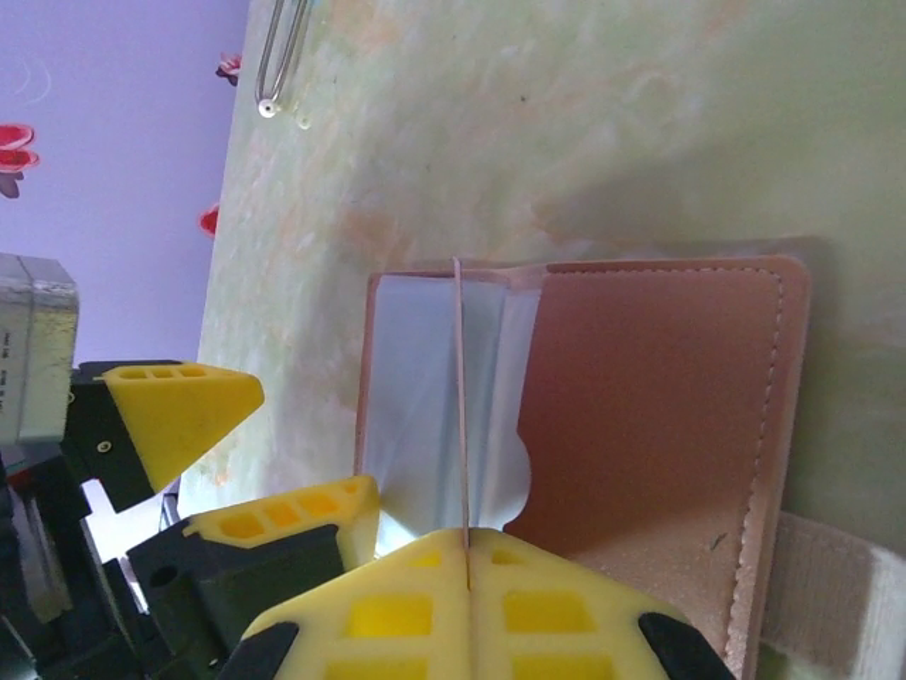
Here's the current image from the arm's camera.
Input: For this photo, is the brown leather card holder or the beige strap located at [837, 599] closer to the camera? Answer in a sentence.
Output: Of the two, the brown leather card holder and the beige strap located at [837, 599], the one nearest the camera is the beige strap.
